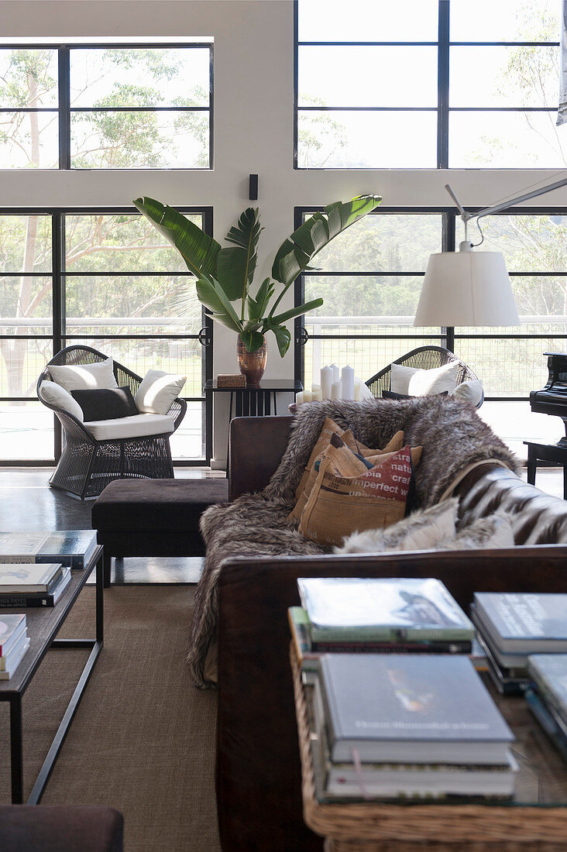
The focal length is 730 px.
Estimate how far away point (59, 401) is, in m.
5.035
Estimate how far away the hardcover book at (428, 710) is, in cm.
79.4
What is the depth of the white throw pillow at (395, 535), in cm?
158.4
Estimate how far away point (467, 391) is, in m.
4.309
